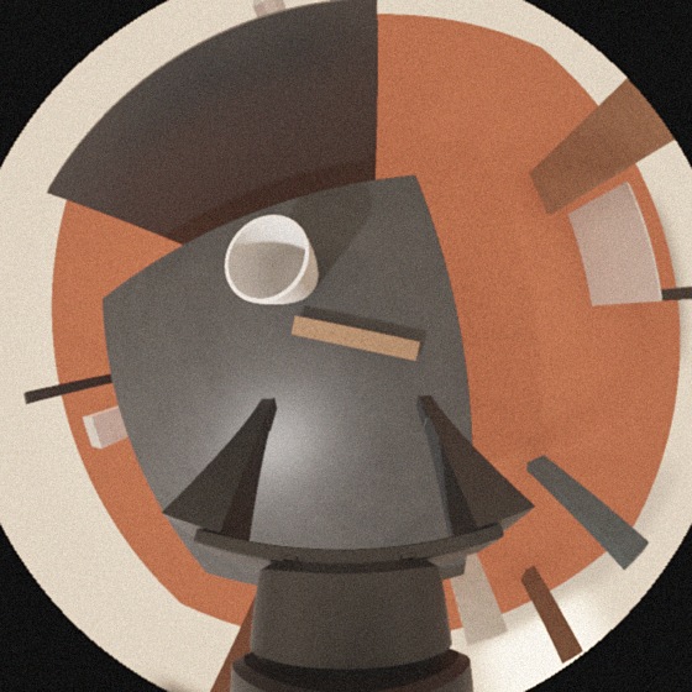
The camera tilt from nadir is 6°.
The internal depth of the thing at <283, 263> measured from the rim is 10.1 cm.
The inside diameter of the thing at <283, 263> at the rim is 9.1 cm.
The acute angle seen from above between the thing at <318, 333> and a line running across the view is 12°.
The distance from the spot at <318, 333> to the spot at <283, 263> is 11.8 cm.
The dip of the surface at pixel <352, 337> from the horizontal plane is 0°.
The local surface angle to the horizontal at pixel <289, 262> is 1°.
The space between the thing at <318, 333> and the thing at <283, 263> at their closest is 1.9 cm.
